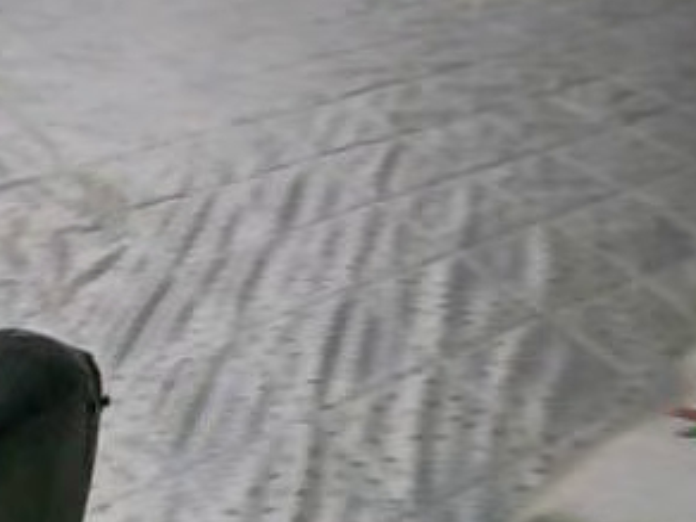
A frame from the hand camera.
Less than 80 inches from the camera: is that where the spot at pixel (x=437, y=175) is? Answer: yep
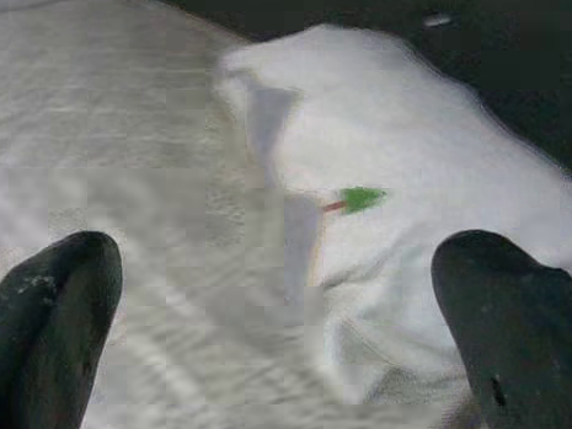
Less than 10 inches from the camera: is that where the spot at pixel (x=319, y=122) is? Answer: nope
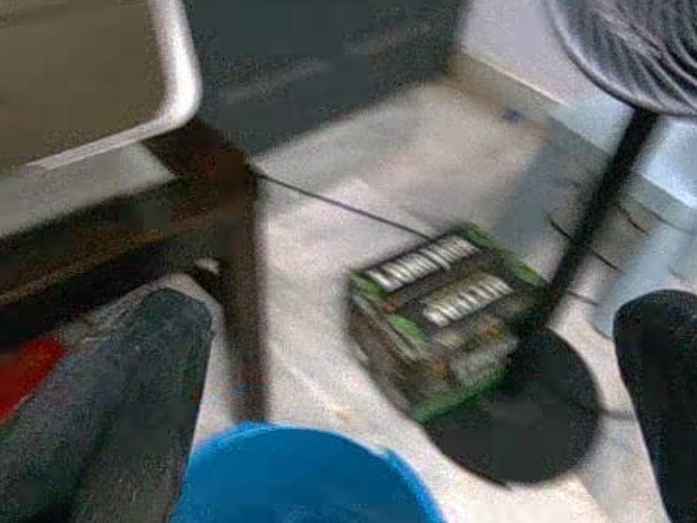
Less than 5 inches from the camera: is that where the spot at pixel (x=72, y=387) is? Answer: yep
